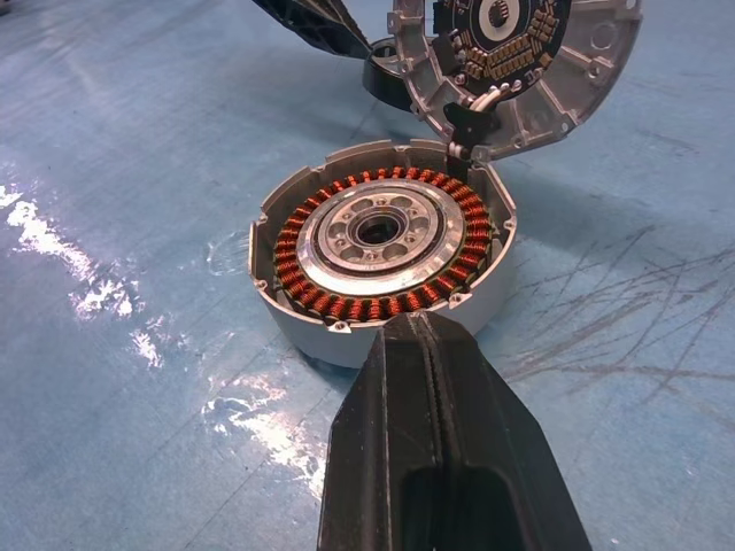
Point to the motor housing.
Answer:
(381, 258)

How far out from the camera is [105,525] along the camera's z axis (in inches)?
5.54

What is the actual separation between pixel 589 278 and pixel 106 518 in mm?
183

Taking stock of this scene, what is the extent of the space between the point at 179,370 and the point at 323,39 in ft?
0.551

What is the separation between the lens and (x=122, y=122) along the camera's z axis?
0.336 metres

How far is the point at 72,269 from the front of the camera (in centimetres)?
22.9

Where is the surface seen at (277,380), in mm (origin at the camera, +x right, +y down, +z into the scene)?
(-31, 38, 163)

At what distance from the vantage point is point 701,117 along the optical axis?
0.215 metres

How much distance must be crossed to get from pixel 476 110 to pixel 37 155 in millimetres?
321

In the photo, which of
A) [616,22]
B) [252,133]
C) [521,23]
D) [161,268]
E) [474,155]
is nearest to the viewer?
[616,22]

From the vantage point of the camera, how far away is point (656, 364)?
0.142 metres

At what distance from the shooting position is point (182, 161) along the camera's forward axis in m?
0.280

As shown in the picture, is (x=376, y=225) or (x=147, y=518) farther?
(x=376, y=225)

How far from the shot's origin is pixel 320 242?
0.166m

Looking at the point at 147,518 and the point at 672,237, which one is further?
the point at 672,237

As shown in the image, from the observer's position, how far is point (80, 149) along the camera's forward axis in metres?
0.317

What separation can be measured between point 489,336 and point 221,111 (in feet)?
0.824

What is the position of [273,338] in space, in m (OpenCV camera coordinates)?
(-0.035, 0.024, 0.177)
